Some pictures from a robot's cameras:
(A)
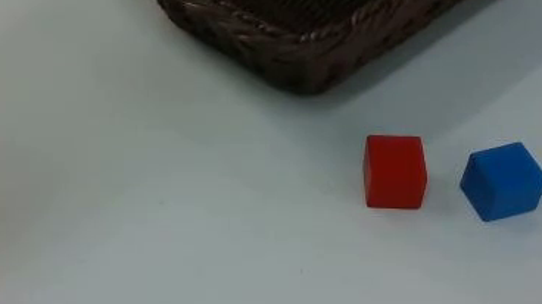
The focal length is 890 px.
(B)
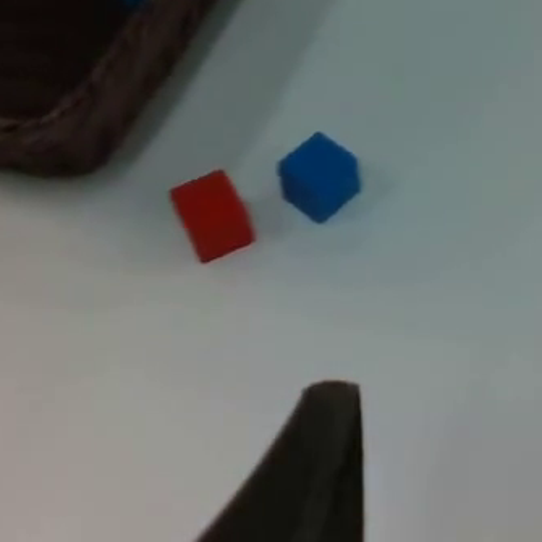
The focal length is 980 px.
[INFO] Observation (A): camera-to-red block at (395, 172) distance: 47.5 cm
